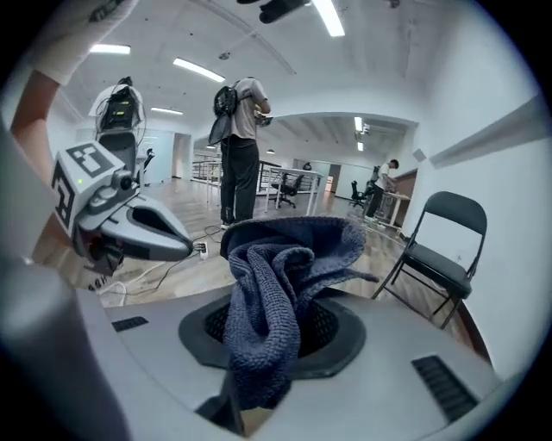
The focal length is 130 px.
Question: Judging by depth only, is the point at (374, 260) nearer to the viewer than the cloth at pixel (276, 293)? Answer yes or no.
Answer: No.

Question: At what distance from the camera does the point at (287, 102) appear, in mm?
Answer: Approx. 2641 millimeters.

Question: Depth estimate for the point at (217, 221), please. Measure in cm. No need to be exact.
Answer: Approx. 160 centimeters.

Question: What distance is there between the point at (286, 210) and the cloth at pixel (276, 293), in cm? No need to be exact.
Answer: Approx. 259 centimeters.

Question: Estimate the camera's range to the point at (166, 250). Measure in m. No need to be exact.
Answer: Approx. 0.11 meters.

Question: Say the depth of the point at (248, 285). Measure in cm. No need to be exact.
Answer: Approx. 8 centimeters.

